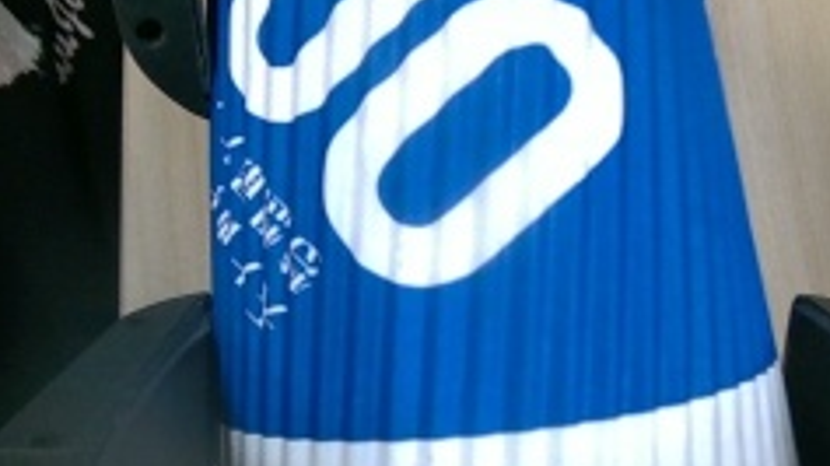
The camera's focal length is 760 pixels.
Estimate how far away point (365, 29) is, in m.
0.064
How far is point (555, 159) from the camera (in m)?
0.062
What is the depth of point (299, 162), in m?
0.066
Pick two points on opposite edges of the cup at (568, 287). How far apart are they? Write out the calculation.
Actual size ≈ 5.2 cm
Edges: (216, 290), (762, 286)
Size in the image = √((762 - 216)² + (290 - 286)²) = 546 px
